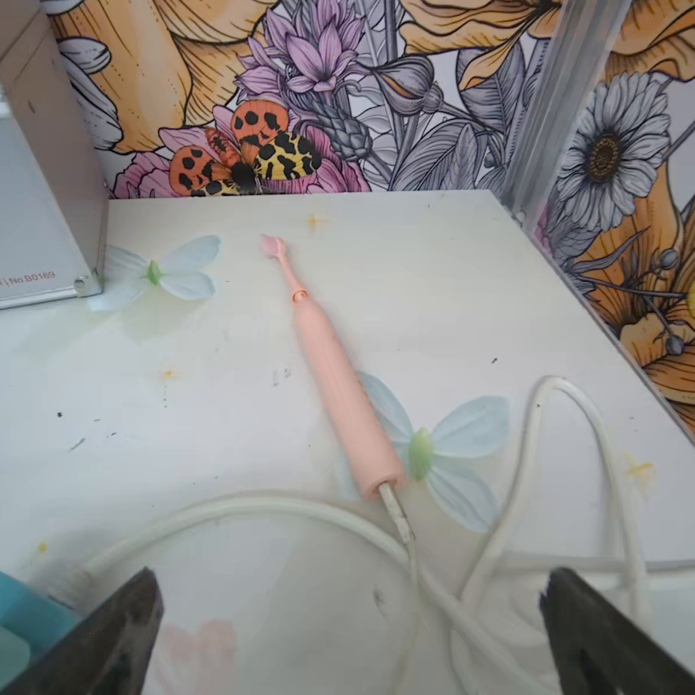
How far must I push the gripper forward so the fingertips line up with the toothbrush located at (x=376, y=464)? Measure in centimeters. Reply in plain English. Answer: Only counting the approach direction, the toothbrush located at (x=376, y=464) is forward of the fingertip plane by 9.1 cm.
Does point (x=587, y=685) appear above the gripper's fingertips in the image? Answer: No.
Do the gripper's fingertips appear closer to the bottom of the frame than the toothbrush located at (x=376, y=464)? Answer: Yes.
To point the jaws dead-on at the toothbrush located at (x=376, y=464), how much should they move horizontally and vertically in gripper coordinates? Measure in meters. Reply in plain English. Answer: To center the toothbrush located at (x=376, y=464) on the tool axis, the gripper moves 0.011 m to the right and 0.042 m down.
